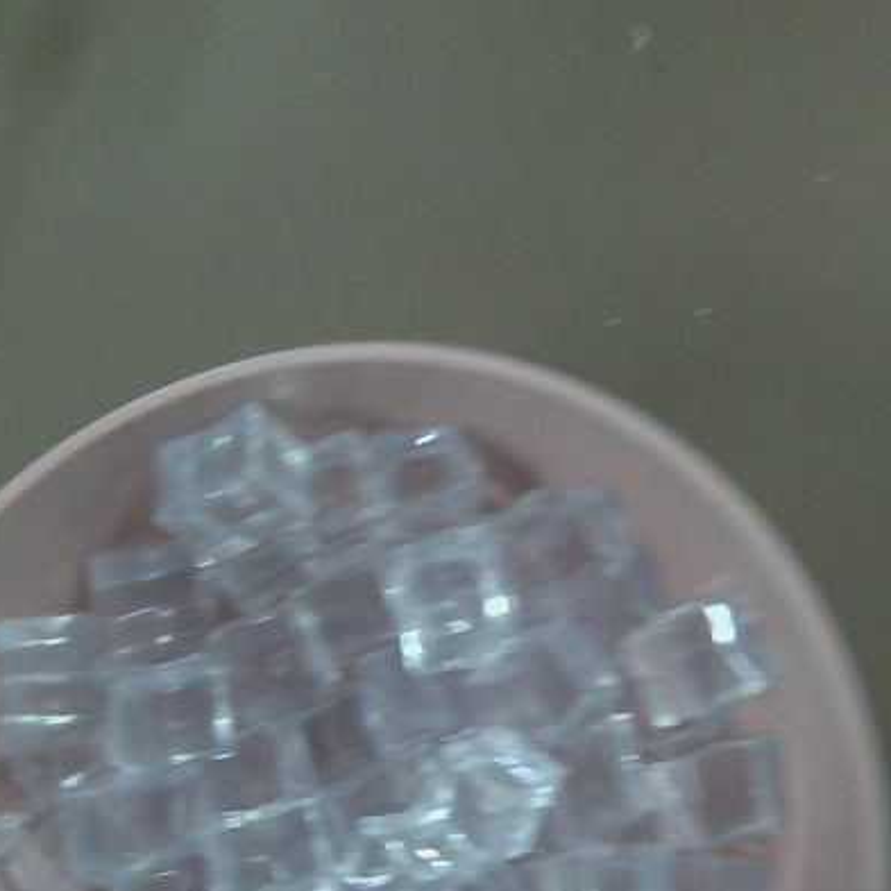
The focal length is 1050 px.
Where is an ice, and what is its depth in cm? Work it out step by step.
Pixel: (719, 794)
Opposite edges: (658, 805), (779, 783)
Span in the image = √((779 − 658)² + (805 − 783)²) = 123 px
Real span ≈ 2.5 cm
Distance from the camera = focal length × real span / span in the image = 1050 × 2.5 / 123 = 21.3 cm
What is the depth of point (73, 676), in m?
0.22
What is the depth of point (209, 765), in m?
0.23
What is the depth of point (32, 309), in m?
0.31
